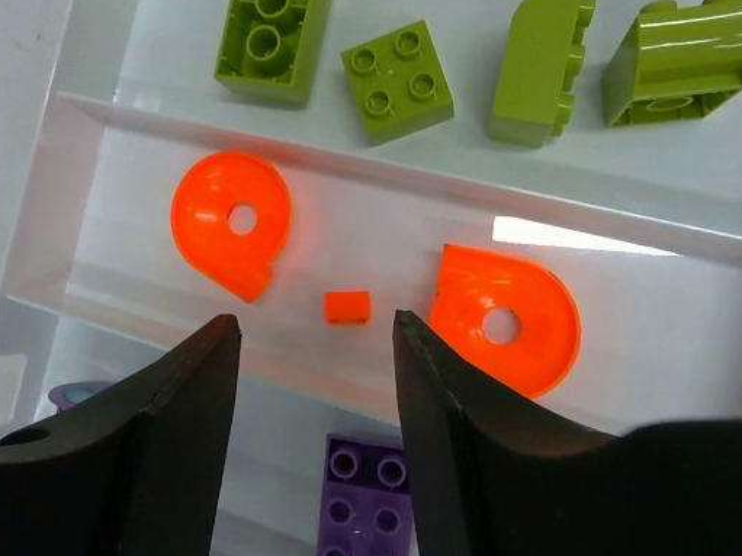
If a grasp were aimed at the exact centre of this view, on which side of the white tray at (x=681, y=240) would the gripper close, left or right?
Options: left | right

left

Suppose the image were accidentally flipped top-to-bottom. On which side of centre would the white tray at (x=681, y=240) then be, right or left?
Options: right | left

right

